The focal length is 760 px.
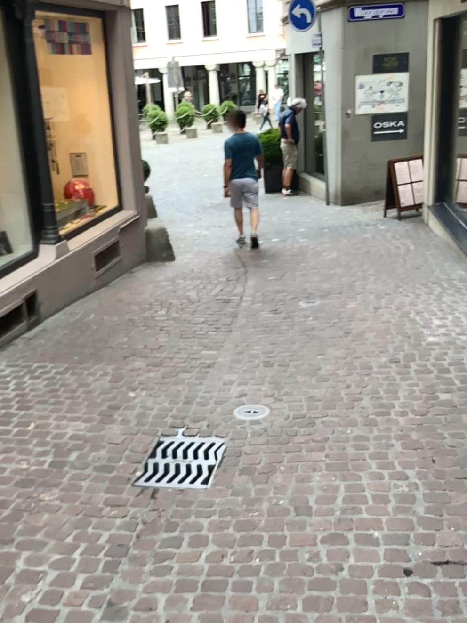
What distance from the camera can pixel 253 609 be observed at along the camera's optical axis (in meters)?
2.51

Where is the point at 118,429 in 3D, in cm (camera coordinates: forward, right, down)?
(413, -63, 65)

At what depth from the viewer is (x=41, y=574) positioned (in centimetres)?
276

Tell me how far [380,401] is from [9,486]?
2061 millimetres

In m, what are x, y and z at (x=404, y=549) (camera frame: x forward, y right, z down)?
(2.79, 0.64, 0.89)

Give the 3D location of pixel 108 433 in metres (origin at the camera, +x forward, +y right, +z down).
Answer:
(4.08, -0.68, 0.66)

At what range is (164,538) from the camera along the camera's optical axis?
3.00 metres

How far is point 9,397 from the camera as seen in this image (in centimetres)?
455

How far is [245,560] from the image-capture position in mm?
2808

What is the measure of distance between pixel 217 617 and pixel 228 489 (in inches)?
37.2

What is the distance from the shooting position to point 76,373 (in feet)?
16.3

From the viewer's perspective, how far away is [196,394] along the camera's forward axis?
15.1 ft

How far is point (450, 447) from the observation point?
3631 millimetres

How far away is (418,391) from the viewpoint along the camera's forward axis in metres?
4.39
